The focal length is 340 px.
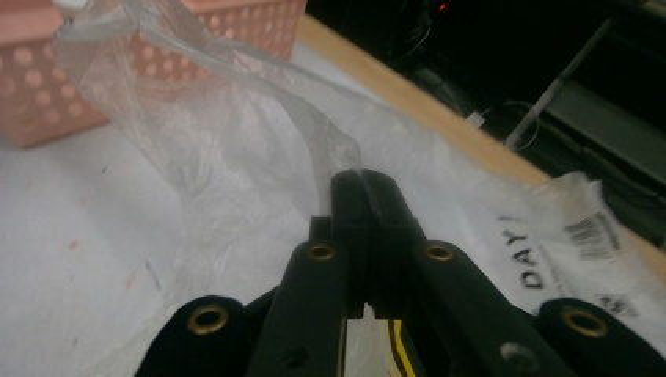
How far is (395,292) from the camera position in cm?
7.9

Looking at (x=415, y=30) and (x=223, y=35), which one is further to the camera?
(x=415, y=30)

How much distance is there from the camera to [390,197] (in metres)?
0.092

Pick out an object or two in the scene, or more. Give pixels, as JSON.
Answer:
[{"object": "crumpled clear plastic bag", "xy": [237, 157]}]

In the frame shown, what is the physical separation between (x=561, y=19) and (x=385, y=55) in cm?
69.3

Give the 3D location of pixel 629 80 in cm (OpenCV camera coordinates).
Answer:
(106.2, -38.4, 121.4)

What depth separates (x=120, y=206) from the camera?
0.230m

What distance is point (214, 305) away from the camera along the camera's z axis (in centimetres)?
6.0

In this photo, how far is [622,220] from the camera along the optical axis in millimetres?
1434

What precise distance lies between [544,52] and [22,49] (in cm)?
162.0

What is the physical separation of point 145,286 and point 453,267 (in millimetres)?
194

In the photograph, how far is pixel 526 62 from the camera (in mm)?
1433

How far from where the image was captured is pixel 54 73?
0.220 metres

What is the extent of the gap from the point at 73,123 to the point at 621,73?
1.601 m

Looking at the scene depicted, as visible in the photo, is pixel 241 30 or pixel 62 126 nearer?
pixel 62 126

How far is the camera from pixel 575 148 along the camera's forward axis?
168.0 cm

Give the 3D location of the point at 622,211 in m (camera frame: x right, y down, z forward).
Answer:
(1.264, 0.101, 1.475)

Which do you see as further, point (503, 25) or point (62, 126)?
point (503, 25)
